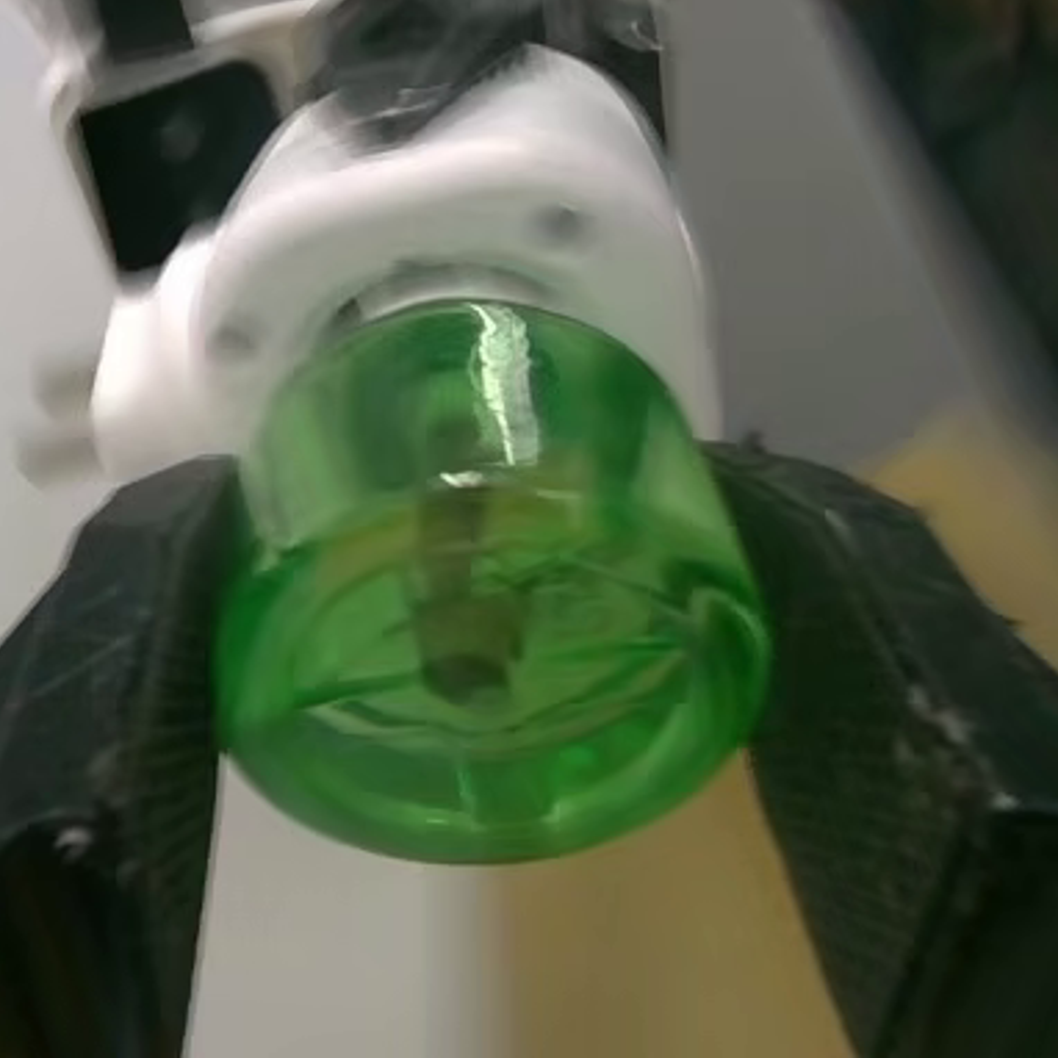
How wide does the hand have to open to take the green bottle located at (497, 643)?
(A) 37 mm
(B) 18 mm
(A) 37 mm
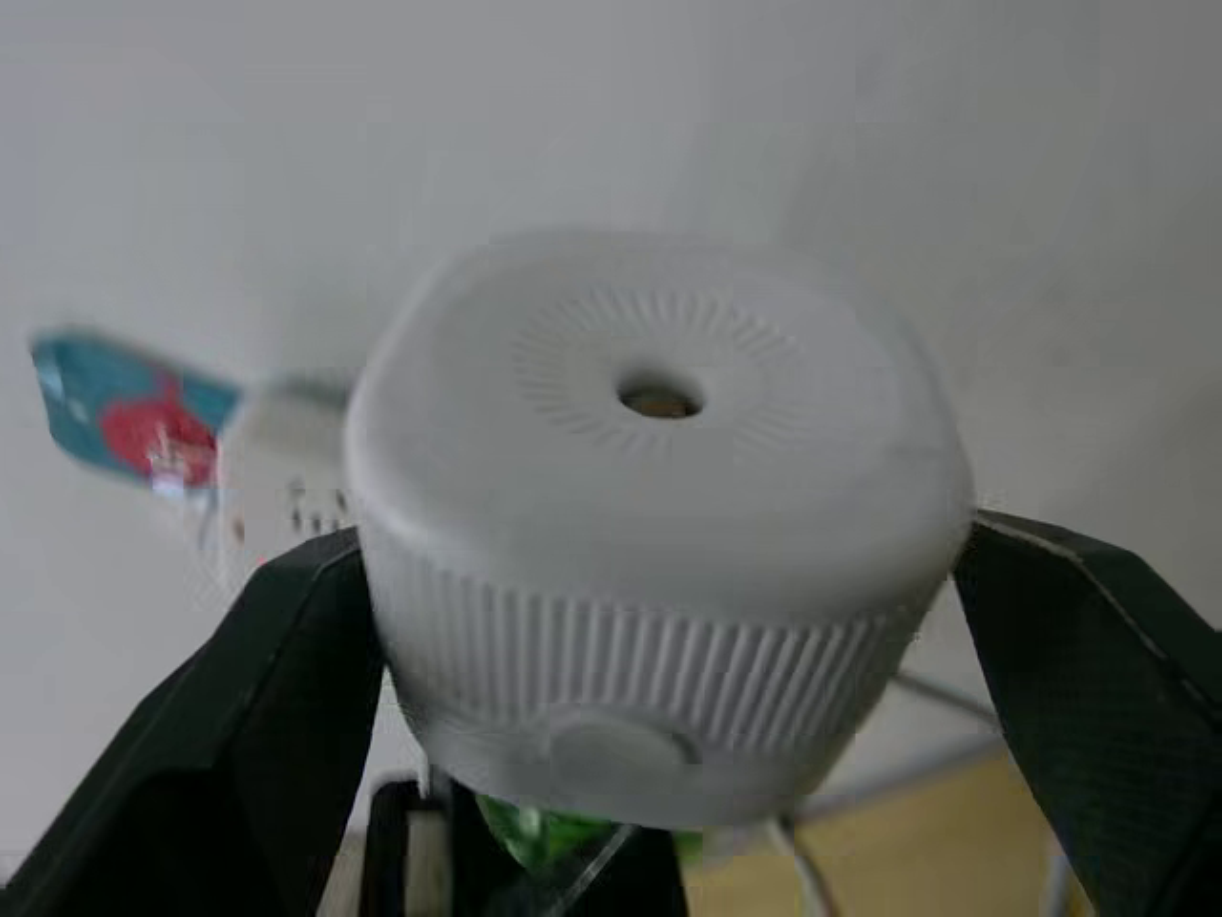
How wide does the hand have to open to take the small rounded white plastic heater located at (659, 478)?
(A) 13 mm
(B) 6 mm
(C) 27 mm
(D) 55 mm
(D) 55 mm
